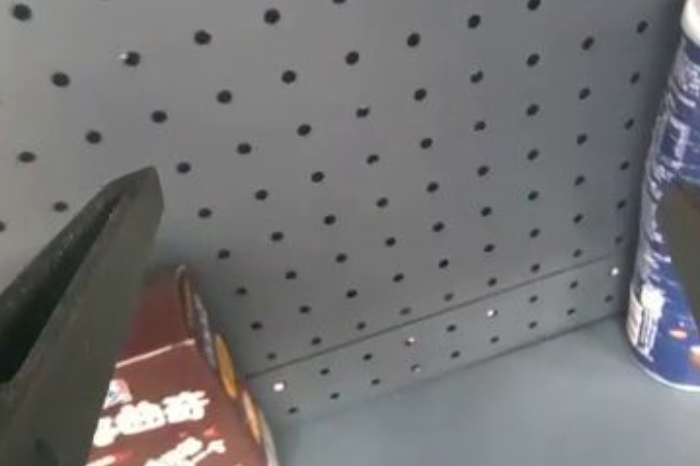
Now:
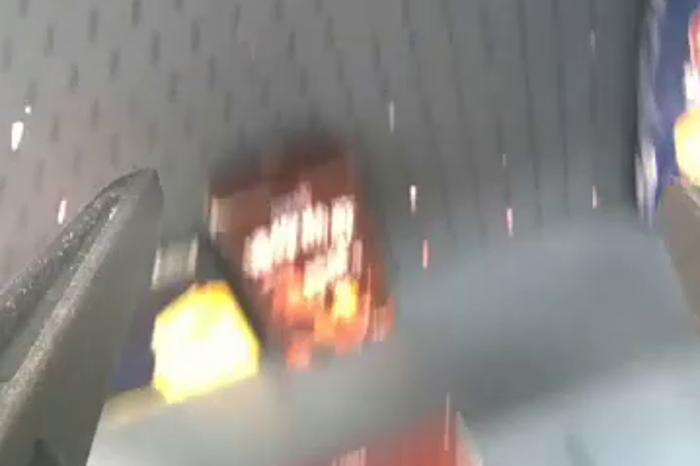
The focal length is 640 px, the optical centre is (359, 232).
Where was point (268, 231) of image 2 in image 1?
hidden
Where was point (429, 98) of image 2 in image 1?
[335, 198]
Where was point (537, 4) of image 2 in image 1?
[503, 68]
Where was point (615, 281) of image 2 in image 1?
[593, 451]
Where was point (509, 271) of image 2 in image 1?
[450, 420]
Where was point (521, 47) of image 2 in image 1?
[477, 129]
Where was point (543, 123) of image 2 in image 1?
[505, 229]
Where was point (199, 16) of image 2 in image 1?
out of view
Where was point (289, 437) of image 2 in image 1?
out of view
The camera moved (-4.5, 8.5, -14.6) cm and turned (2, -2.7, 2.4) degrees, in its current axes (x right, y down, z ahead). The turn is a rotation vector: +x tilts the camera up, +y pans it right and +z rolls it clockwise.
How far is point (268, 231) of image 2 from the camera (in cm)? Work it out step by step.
Same point in image 1: hidden, so can't triangulate
Depth ≈ 39.5 cm
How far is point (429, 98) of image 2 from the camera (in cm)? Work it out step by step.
Same point in image 1: (335, 198)
Lens distortion: small
Corrected for the turn = (335, 198) rotated by (-2, 2.7, -2.4) degrees = (364, 221)
Shift in y = 221 - 98 = 123 px
Pixels from centre = 221 - 232 = -11 px
Depth = (focal length * move down - pixels from centre * move ahead) / shift = (640 * 8.5 - (-11) * (-14.6)) / 123 = (5440 - 160.6) / 123 = 5279.4 / 123 = 42.9 cm
